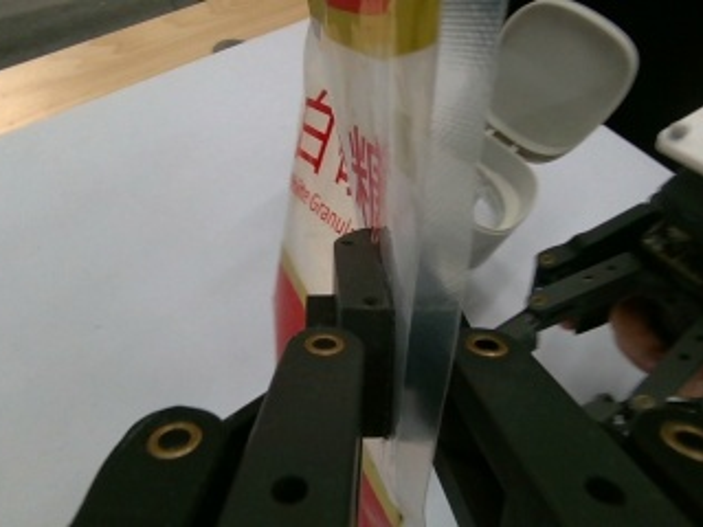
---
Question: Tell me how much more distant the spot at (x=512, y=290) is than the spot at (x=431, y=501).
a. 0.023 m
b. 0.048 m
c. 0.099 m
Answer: c.

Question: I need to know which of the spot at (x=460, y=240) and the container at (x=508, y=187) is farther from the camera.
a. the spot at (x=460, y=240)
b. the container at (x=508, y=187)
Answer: b.

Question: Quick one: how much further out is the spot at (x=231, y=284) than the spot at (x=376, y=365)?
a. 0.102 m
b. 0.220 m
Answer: b.

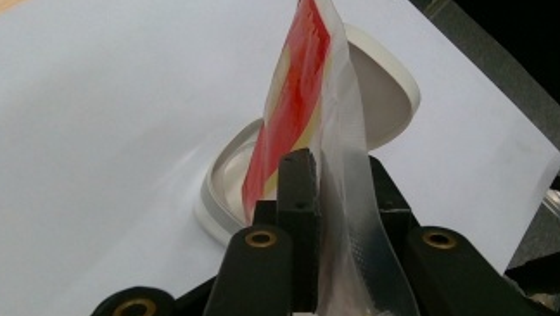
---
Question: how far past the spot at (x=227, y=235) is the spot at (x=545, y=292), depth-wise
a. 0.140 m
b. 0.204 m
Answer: b.

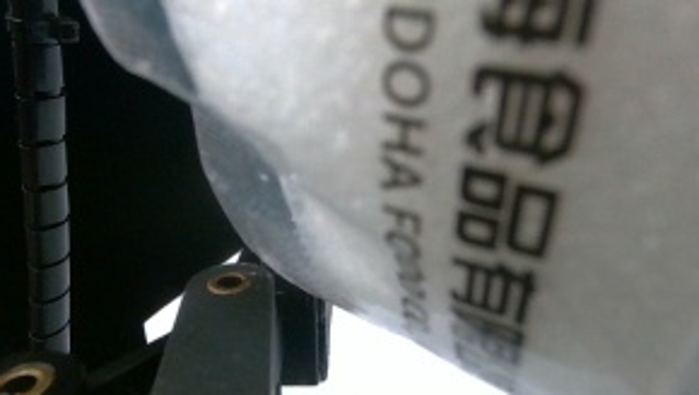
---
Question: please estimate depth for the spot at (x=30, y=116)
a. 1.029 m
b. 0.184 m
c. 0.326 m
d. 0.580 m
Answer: b.

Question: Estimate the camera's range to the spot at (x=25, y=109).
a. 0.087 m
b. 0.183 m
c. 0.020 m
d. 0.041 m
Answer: b.

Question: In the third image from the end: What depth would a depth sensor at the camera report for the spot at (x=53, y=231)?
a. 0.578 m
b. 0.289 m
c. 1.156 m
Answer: b.

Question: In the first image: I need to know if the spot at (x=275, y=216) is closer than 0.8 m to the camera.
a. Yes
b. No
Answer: a.

